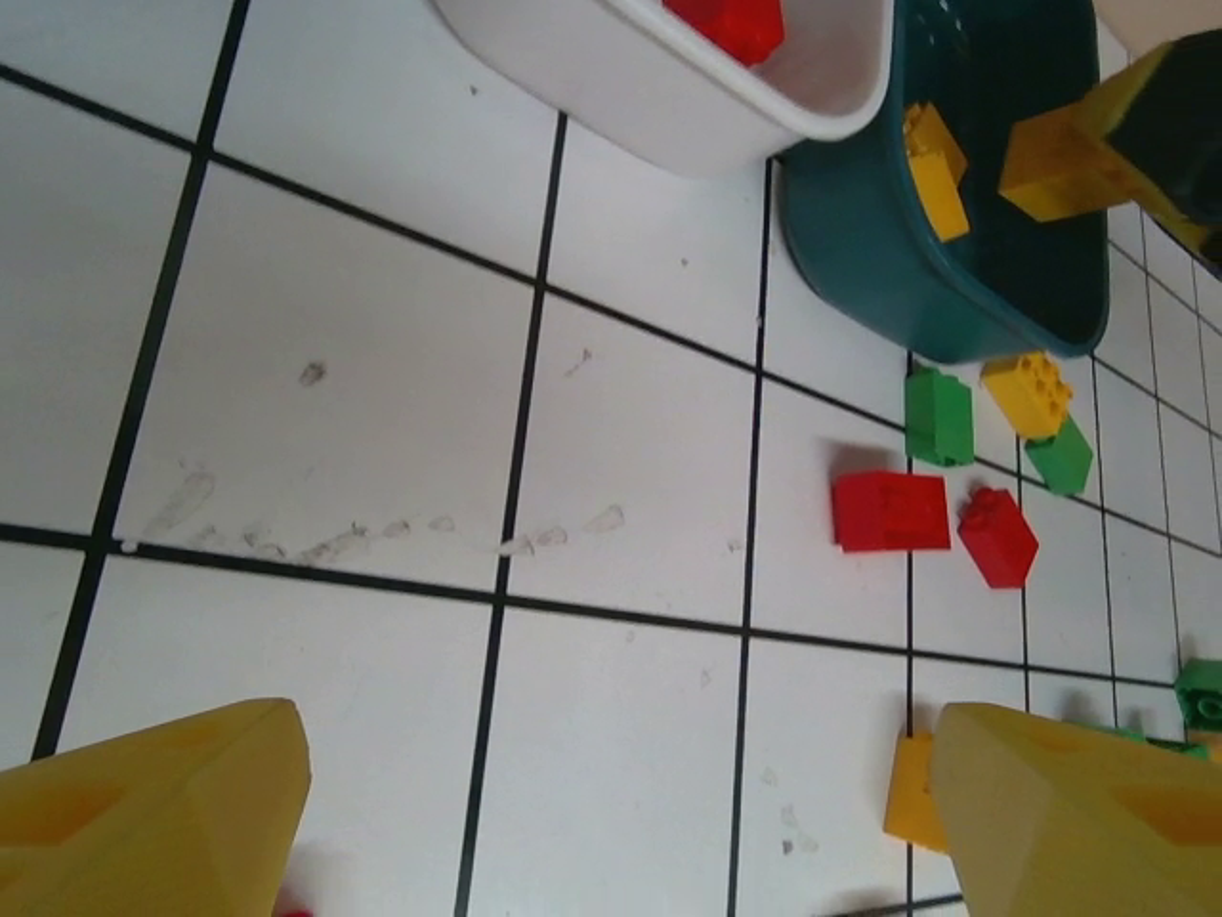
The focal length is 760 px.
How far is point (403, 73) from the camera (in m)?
0.225
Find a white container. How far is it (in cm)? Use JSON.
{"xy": [621, 65], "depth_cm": 22.2}
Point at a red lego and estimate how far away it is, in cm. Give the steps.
Location: (884, 511)
Opposite edges: (890, 472), (892, 549)
Size in pixels = √((892 − 890)² + (549 − 472)²) = 77 px
Physical size ≈ 3.0 cm
Distance from the camera = focal length × physical size ÷ size in pixels = 760 × 3.0 ÷ 77 = 29.6 cm
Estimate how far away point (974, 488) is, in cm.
37.6
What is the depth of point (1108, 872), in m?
0.063
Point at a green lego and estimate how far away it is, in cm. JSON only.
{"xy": [940, 438], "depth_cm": 33.8}
